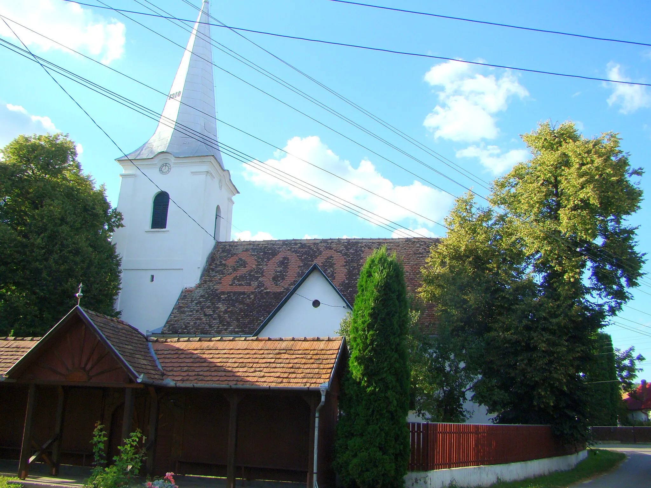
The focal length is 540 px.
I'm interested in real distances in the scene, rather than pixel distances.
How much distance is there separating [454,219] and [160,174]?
15.1 metres

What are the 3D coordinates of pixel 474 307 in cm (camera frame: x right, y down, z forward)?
(527, 224, 1922)

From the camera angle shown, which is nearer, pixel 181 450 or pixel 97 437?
pixel 97 437

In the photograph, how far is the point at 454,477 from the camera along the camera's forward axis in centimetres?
1353

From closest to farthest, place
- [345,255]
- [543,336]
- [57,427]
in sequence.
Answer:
1. [57,427]
2. [543,336]
3. [345,255]

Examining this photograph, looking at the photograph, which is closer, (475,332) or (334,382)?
(334,382)

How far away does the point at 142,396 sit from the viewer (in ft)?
45.9

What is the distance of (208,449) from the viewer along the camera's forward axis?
1338 cm

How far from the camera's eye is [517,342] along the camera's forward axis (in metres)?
19.0

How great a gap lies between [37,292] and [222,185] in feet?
36.2

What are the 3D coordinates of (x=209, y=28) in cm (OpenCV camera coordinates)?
(-618, -1150, 2897)

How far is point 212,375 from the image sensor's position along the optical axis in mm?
12578

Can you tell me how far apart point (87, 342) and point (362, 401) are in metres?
6.41

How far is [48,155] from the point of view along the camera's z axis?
2334cm

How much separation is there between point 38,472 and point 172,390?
3.75m

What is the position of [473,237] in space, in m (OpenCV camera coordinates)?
(5.76, -0.24, 21.20)

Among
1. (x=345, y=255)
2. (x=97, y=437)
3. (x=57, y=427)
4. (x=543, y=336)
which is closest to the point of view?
(x=97, y=437)

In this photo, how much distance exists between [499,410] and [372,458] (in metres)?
9.14

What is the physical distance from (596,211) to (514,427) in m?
8.82

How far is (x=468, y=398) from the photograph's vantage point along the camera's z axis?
806 inches

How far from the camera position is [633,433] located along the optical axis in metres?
44.6

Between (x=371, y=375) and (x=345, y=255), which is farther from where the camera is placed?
(x=345, y=255)

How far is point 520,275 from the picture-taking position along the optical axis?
20.7 meters
